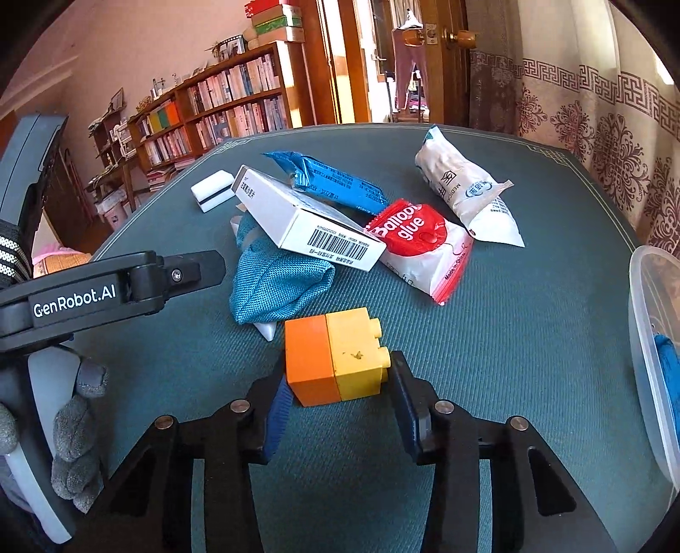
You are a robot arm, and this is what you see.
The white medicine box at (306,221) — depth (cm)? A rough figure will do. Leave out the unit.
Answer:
11
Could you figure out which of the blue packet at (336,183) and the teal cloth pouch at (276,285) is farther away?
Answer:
blue packet
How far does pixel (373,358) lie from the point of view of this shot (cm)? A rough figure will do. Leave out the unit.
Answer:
10
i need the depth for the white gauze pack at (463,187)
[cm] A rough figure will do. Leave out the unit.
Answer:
16
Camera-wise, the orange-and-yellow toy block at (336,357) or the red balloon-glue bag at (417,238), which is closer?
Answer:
orange-and-yellow toy block
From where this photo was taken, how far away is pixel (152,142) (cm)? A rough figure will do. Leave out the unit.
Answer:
145
